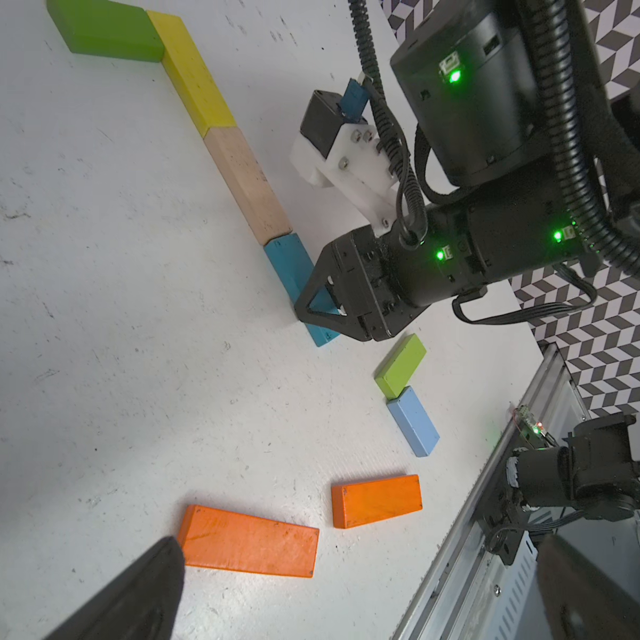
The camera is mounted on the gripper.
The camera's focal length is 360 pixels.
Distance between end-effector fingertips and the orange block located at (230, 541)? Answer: I estimate 14.9 cm.
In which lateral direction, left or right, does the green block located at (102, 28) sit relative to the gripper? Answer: Looks like left.
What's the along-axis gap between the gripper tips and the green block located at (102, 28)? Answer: 24.5 cm more.
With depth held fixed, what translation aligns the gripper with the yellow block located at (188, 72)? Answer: The offset is 12.1 cm to the left and 13.7 cm up.
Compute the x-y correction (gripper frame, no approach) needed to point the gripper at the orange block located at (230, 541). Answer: To center the orange block located at (230, 541) on the tool axis, the gripper moves 6.7 cm to the left and 10.8 cm down.
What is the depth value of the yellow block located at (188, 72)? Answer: I'd estimate 28.2 cm.
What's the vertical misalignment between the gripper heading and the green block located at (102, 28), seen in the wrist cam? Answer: Should be 15.6 cm up.
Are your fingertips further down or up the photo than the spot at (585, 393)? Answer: The fingertips are further down in the photo.
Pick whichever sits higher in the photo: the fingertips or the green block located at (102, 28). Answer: The green block located at (102, 28) is higher in the photo.
